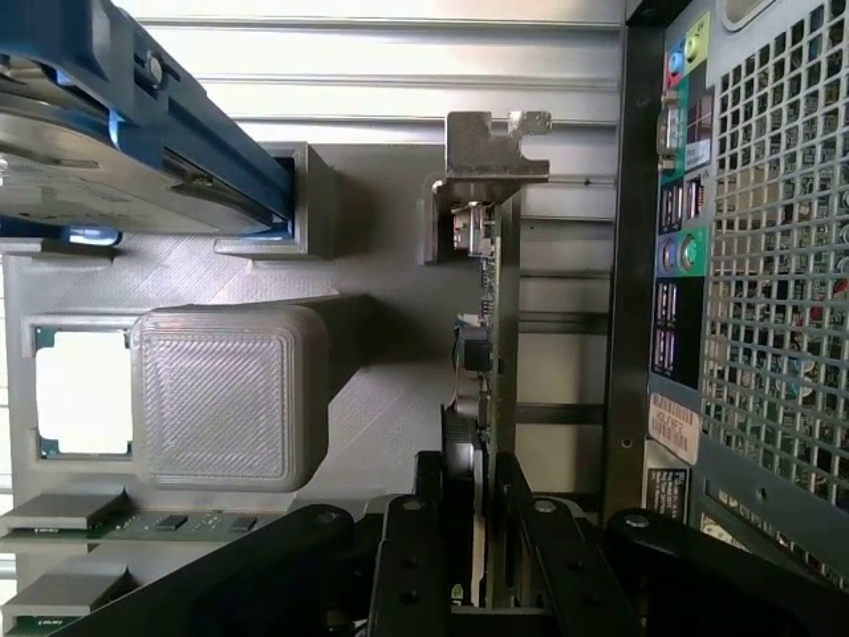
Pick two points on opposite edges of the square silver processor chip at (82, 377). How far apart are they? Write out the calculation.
Physical size ~ 5.0 cm
Opposite edges: (81, 331), (85, 454)
Size in the image = sqrt((85 - 81)**2 + (454 - 331)**2) = 123 px
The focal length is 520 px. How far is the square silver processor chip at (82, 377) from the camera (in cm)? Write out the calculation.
Distance = focal length * physical size / size in the image = 520 * 5.0 / 123 = 21.1 cm
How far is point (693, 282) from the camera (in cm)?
17.5
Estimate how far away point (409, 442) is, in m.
0.223
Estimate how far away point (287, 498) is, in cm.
22.4
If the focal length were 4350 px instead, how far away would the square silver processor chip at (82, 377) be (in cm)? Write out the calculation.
Distance = focal length * physical size / size in the image = 4350 * 5.0 / 123 = 176.8 cm
